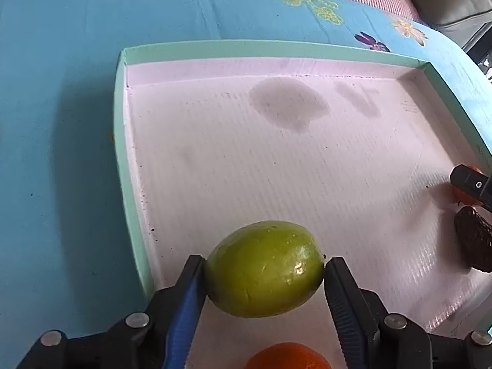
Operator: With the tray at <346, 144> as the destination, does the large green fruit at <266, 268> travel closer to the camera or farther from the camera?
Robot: Farther
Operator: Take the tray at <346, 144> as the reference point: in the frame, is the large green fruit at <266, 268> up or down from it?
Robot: Down
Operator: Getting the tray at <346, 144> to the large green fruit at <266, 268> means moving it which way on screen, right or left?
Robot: Left
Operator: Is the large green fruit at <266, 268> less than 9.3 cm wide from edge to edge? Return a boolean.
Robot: True
